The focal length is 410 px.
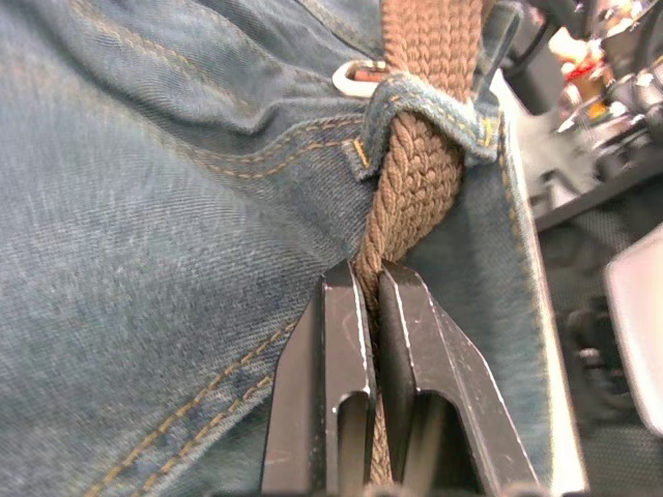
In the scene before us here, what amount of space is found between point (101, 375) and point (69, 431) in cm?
1.1

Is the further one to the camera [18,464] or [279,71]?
[279,71]

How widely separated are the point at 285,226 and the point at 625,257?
247 millimetres

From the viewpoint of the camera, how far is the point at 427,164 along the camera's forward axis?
9.3cm

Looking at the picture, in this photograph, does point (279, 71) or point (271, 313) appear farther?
point (279, 71)

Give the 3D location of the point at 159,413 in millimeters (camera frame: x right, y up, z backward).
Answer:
(-34, -34, -81)

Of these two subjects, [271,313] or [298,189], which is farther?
[298,189]

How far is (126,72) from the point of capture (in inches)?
4.76

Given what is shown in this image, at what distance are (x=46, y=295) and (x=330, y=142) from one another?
8.2 centimetres

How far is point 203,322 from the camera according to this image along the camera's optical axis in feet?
0.290

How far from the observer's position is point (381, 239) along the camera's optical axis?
8.7cm

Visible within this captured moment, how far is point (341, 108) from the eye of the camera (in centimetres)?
13.2

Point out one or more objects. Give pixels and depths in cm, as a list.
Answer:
- braided belt (421, 171): 9.3 cm

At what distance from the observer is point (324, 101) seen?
136 mm

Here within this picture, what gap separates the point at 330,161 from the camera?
4.71 inches

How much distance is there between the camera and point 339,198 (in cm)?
11.5

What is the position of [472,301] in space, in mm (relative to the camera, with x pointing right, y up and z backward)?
(39, -15, -109)

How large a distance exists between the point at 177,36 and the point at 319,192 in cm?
7.8
